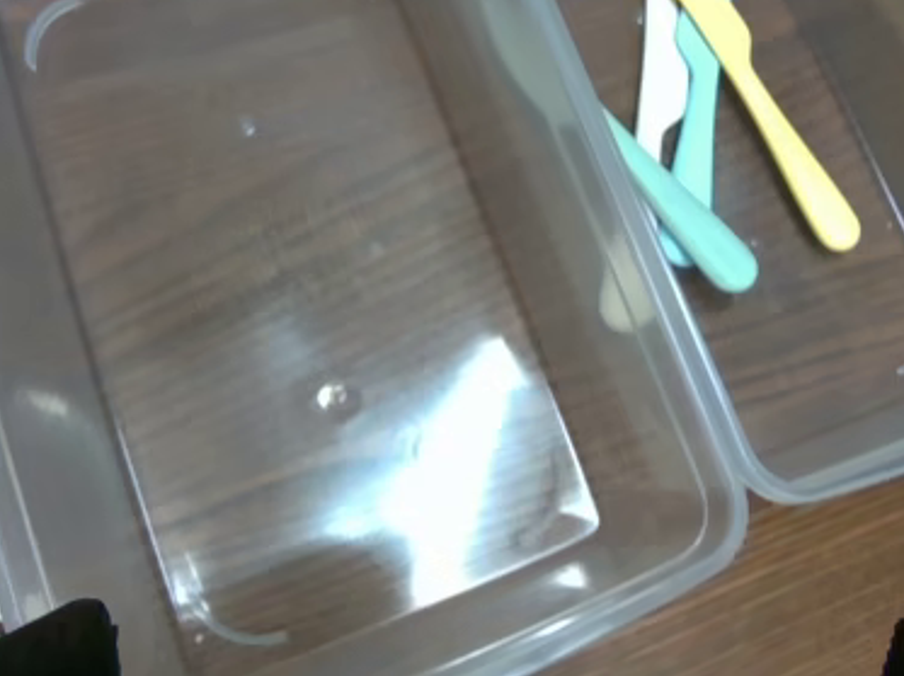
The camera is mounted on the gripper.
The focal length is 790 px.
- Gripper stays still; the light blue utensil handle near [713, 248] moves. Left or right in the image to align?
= left
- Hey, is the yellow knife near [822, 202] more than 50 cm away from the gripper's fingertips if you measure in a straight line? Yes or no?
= no
